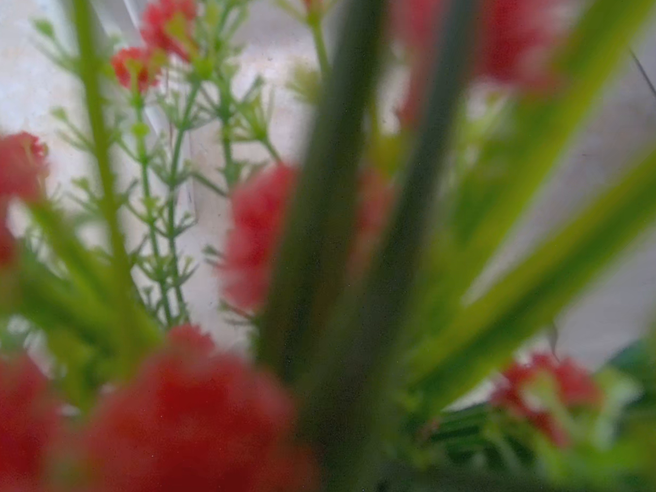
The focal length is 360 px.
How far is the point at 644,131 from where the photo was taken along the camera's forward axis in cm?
23.3

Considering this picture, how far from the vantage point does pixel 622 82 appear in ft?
0.796

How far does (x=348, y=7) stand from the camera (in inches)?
2.70

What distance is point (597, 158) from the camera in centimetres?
22.4

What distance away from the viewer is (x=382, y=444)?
5.0 cm

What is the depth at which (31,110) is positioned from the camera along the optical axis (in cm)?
18.8

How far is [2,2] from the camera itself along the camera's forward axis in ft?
0.683

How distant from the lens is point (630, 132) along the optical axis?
0.761ft
